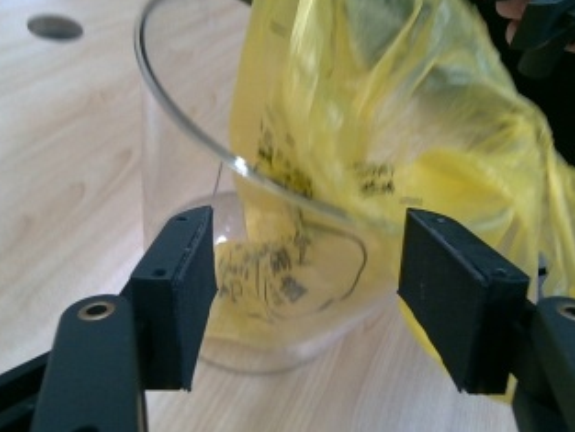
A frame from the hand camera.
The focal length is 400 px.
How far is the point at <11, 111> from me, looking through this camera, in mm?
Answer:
299 mm
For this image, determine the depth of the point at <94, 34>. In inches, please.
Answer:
15.5 in
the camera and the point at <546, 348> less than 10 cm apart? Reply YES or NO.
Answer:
YES
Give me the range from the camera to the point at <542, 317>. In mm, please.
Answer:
67 mm
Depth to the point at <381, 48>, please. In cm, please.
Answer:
18.2 cm
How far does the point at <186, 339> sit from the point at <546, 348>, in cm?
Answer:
6.2 cm
